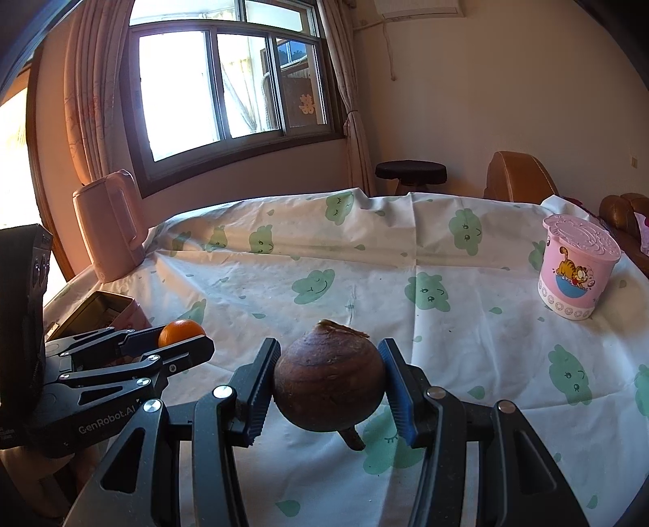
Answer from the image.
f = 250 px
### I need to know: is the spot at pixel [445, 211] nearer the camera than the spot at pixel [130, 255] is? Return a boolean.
True

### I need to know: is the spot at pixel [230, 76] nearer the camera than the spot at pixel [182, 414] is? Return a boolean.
False

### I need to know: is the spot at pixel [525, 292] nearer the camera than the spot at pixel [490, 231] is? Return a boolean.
True

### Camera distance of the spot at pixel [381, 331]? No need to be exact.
204 millimetres

